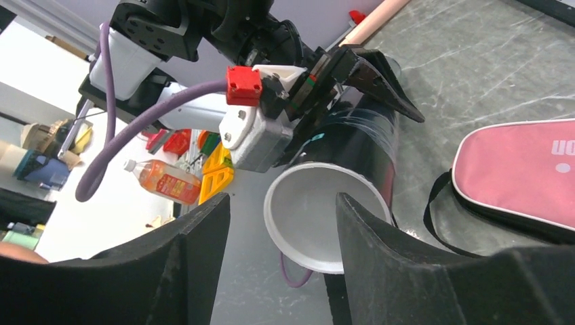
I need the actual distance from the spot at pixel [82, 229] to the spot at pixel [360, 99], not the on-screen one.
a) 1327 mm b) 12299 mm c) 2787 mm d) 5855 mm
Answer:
c
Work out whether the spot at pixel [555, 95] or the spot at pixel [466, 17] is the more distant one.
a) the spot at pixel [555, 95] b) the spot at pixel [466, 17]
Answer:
b
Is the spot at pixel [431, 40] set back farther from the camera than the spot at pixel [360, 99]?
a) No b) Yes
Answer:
b
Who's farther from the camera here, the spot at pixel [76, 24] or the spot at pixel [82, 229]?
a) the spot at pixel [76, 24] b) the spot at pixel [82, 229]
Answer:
b
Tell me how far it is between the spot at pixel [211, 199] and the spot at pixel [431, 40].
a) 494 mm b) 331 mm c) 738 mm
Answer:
a
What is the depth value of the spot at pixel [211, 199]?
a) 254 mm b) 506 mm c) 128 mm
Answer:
c
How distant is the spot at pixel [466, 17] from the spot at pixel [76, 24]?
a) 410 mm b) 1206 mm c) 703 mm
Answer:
c
